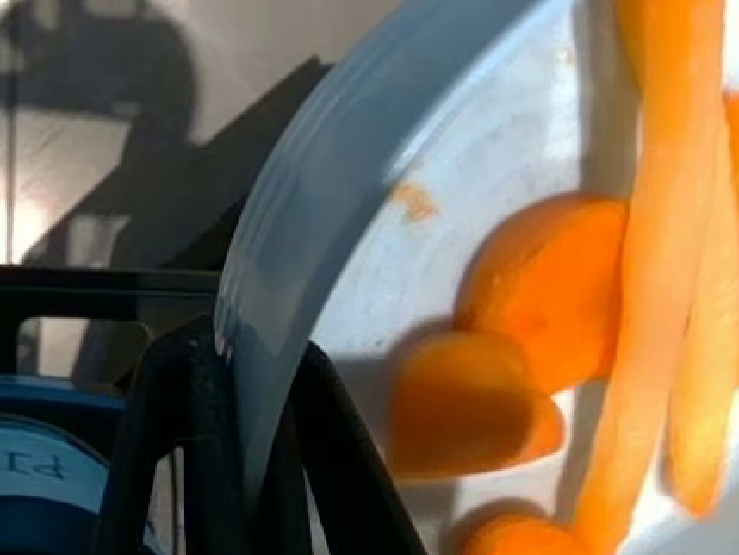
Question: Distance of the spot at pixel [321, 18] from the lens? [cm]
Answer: 77.1 cm

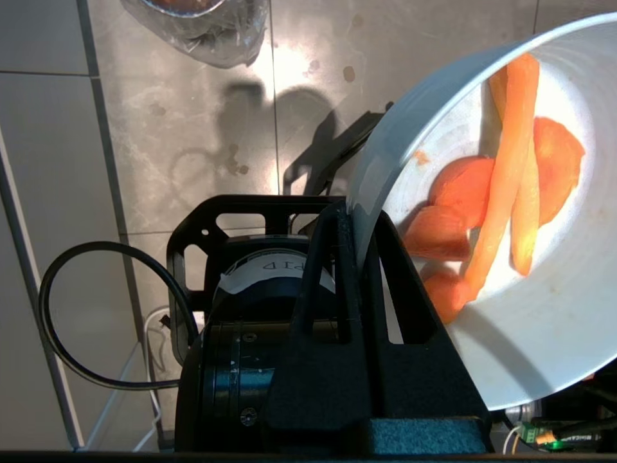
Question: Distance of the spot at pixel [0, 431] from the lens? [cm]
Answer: 50.2 cm

